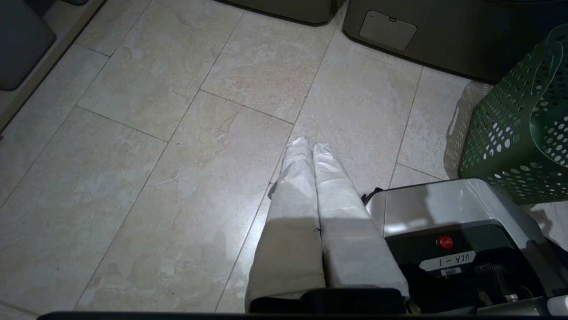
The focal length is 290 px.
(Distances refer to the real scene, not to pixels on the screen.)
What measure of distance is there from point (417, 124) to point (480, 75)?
0.904ft

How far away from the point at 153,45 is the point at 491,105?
1.091m

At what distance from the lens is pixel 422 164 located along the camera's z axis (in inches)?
35.11

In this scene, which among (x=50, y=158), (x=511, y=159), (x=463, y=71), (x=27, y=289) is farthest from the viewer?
(x=463, y=71)

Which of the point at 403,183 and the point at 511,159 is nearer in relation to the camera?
the point at 511,159

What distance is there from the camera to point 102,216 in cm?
82.1

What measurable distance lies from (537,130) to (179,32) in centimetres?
121.5

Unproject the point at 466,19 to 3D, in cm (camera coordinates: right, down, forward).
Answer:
(51.1, -40.2, 79.8)

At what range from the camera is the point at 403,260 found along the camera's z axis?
566mm

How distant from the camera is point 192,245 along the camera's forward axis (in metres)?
0.804

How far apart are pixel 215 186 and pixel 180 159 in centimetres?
14.1

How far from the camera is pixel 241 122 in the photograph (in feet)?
3.031

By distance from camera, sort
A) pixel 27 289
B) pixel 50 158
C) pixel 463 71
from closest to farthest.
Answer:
1. pixel 27 289
2. pixel 50 158
3. pixel 463 71

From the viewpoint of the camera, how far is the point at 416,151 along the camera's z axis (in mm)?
904

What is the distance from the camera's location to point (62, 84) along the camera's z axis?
37.03 inches

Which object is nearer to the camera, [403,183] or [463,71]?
[403,183]

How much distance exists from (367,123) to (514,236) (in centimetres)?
49.0

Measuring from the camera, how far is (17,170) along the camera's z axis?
2.787 ft

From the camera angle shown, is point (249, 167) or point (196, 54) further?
point (196, 54)

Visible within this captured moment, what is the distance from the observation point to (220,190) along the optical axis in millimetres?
855

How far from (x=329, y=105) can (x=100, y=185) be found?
0.746 m

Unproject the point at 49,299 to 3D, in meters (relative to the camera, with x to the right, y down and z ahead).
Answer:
(-0.616, 0.356, 0.754)

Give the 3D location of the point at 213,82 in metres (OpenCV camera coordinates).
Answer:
(-0.235, -0.274, 0.968)
